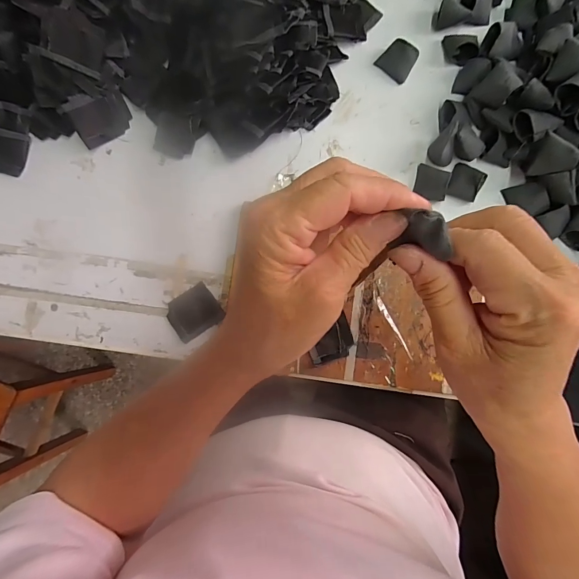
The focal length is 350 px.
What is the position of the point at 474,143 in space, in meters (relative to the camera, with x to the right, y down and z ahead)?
(0.201, -0.158, 0.376)

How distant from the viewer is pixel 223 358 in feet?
0.576

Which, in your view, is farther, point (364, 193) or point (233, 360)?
point (233, 360)

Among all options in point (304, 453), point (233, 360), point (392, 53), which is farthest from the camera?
point (392, 53)

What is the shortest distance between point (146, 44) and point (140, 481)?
46.0 cm

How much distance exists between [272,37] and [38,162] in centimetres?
29.4

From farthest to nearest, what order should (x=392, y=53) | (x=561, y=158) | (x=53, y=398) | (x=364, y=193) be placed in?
(x=53, y=398), (x=392, y=53), (x=561, y=158), (x=364, y=193)

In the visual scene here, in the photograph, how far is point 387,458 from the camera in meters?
0.352

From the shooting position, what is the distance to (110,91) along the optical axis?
0.387 metres

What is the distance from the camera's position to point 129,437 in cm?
21.1

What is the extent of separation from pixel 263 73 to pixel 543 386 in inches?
14.30

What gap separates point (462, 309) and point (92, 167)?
1.370 feet

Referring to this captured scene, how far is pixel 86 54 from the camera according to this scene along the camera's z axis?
35.9cm

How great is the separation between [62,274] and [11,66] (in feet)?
0.725

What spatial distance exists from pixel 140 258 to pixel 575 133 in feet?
1.596

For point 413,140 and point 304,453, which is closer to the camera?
point 304,453

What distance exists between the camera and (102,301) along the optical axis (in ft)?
1.252

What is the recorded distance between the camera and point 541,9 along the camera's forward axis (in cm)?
41.5

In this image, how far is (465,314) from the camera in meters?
0.155

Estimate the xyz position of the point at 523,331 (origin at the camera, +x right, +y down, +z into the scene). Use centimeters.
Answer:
(9.0, 1.6, 13.3)

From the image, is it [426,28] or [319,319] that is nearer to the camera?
[319,319]

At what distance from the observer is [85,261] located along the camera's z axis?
0.384 metres

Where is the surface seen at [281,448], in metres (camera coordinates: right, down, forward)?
(-0.008, 0.152, 0.331)
